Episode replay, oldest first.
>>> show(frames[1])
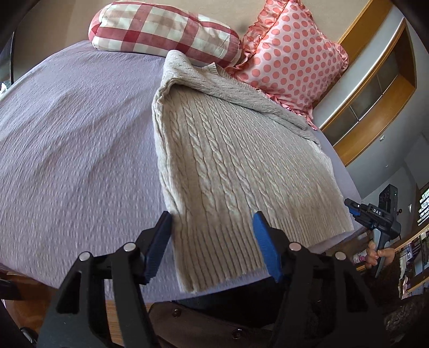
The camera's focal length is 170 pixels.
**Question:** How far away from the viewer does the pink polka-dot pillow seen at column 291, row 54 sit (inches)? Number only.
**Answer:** 15.6

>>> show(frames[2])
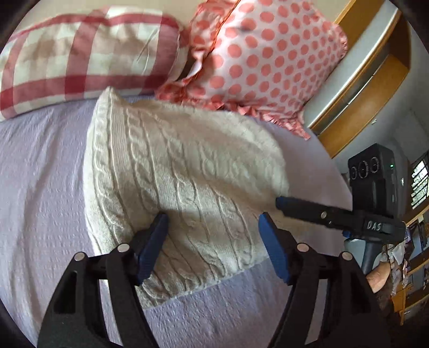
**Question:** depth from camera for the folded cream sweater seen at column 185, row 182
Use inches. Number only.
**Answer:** 5.1

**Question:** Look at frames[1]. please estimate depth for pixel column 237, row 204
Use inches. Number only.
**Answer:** 6.3

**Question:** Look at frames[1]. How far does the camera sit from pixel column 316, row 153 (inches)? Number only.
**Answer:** 15.6

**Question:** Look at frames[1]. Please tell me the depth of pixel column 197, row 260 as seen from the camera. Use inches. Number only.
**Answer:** 4.5

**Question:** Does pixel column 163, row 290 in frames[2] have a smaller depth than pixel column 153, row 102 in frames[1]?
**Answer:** yes

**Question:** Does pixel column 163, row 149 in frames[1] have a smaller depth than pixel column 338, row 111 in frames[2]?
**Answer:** yes

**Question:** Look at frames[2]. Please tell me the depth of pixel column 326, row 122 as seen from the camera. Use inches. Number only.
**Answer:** 59.1

